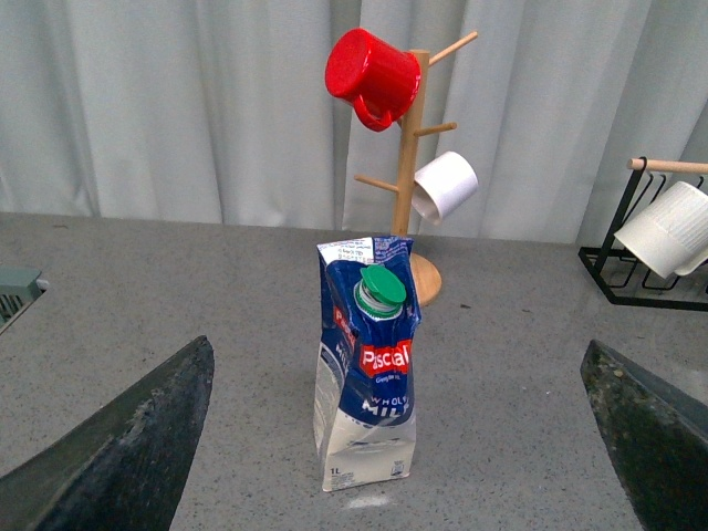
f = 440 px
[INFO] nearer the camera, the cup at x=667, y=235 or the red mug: The red mug
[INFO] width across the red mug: 3.6 inches
